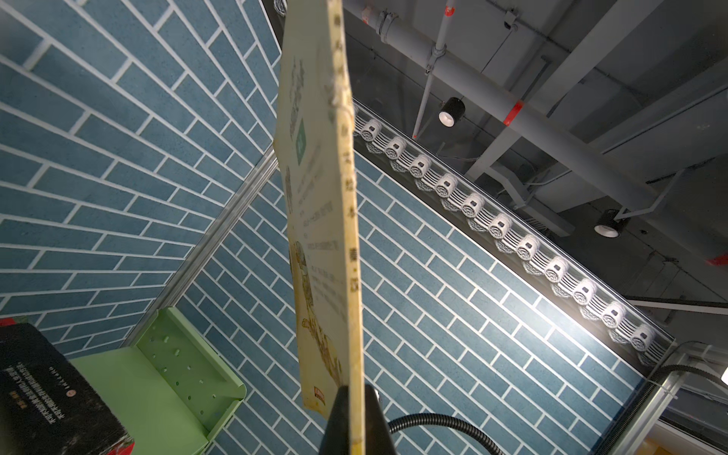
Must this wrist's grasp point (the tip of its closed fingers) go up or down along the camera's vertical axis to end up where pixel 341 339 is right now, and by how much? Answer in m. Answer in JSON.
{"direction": "up", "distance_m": 0.024}

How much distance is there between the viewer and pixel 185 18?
34.9 cm

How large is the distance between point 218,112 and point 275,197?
0.239 m

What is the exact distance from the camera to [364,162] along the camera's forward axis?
66.6cm

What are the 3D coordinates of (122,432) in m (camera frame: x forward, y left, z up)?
(0.243, 0.222, -0.164)

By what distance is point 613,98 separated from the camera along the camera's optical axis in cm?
204.9

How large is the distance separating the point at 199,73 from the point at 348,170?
0.486m

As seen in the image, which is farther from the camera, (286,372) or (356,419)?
(286,372)

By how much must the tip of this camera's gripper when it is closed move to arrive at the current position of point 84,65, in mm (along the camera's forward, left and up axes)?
(204, 313, 252)

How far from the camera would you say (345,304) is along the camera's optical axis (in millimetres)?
73

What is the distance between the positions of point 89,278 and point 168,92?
35.1 cm

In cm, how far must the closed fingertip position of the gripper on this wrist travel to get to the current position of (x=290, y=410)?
65.6

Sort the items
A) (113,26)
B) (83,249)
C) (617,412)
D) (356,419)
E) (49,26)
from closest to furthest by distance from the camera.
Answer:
(356,419), (49,26), (113,26), (83,249), (617,412)

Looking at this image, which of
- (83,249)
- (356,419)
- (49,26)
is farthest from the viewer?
(83,249)

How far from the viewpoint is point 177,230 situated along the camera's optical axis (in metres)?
0.582

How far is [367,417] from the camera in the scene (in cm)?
7.9

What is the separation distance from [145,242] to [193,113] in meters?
0.271

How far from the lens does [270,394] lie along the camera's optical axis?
25.56 inches

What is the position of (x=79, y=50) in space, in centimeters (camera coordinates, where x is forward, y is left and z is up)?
(28.8, 30.9, 21.0)

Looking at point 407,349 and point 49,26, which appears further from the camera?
point 407,349

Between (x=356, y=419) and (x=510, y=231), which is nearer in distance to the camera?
(x=356, y=419)

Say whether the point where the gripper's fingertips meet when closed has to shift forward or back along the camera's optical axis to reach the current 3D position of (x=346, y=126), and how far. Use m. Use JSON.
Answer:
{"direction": "back", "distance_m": 0.027}

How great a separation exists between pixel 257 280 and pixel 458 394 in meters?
0.569

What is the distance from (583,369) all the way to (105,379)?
92.0 centimetres

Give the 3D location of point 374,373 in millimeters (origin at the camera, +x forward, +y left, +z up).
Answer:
(627, -48, -286)

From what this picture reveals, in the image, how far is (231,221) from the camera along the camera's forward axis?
685 millimetres

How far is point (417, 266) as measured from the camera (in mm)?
634
